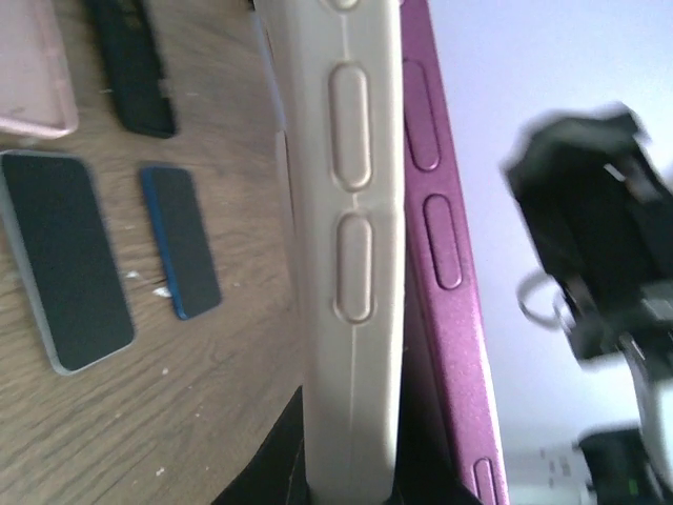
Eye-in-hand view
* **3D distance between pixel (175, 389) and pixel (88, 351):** 10 centimeters
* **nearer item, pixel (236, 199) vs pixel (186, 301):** pixel (186, 301)
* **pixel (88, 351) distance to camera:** 28 centimeters
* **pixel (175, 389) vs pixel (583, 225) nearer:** pixel (583, 225)
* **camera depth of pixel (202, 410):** 39 centimeters
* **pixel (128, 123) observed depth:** 36 centimeters
